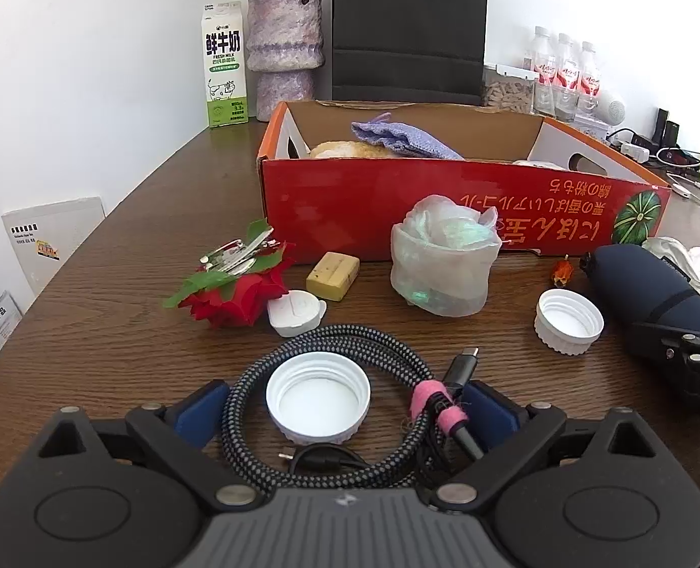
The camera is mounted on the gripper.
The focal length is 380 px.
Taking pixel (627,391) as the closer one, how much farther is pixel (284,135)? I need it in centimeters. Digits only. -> 14.3
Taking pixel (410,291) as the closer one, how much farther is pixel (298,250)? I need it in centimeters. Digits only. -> 4.5
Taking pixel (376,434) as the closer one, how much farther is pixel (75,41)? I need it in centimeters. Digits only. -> 38.8
